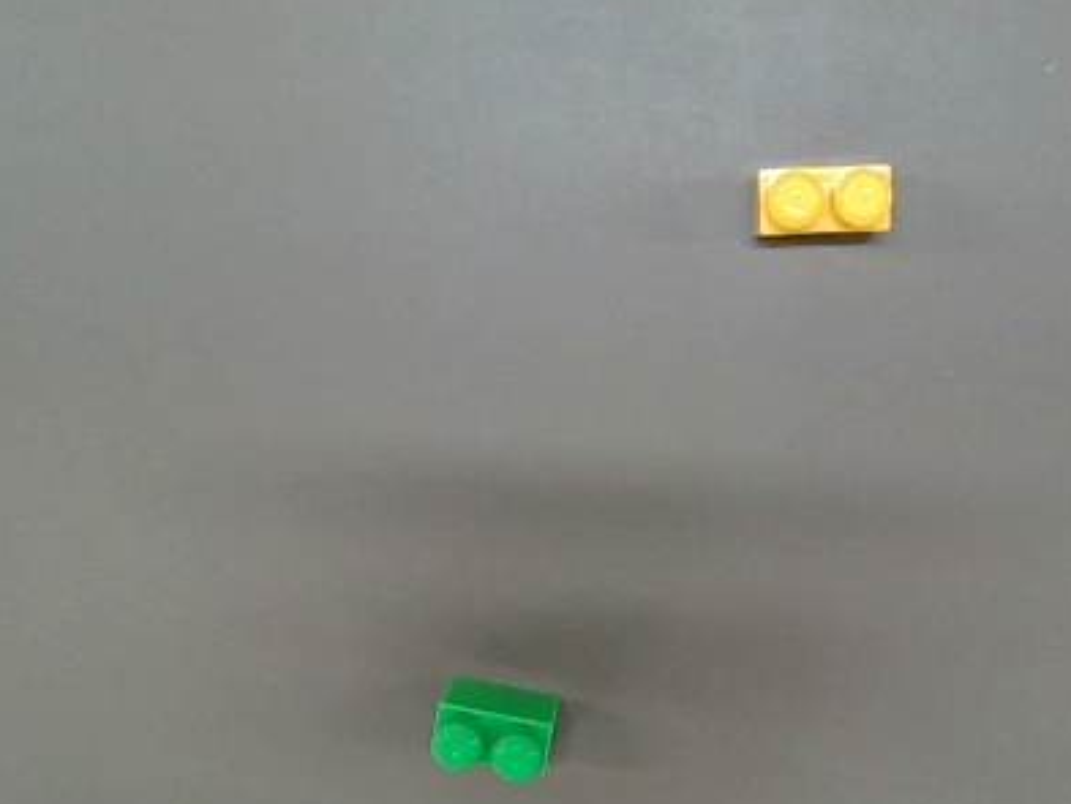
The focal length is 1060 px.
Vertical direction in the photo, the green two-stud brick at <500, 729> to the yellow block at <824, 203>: up.
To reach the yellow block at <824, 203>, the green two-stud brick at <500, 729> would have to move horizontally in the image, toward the right.
